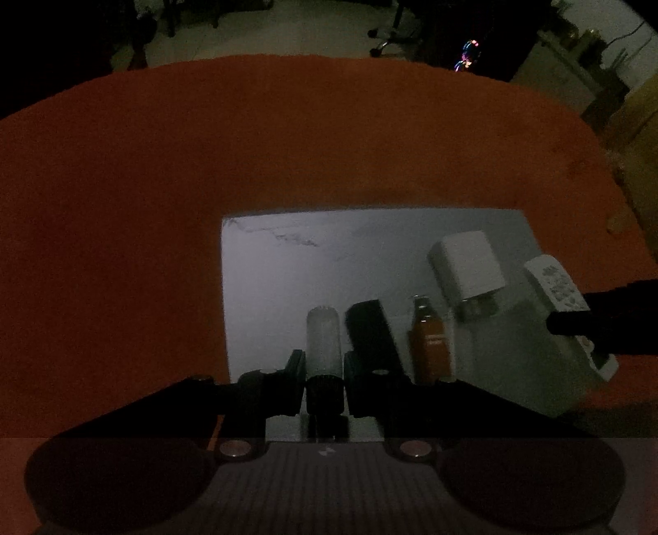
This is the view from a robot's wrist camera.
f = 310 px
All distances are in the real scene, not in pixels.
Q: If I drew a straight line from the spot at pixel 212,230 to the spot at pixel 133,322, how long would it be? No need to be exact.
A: My estimate is 118 mm.
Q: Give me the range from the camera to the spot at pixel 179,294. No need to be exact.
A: Depth: 254 mm.
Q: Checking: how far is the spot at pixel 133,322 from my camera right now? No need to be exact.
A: The spot at pixel 133,322 sits about 237 mm away.
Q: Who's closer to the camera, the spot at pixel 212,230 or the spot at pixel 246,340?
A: The spot at pixel 246,340.
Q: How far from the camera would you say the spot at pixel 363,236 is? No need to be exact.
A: 262 mm or so.
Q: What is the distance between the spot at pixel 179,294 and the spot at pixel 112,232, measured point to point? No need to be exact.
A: Roughly 118 mm.
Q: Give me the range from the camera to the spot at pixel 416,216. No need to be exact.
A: Close to 282 mm.
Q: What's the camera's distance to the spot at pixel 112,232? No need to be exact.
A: I'd estimate 266 mm.
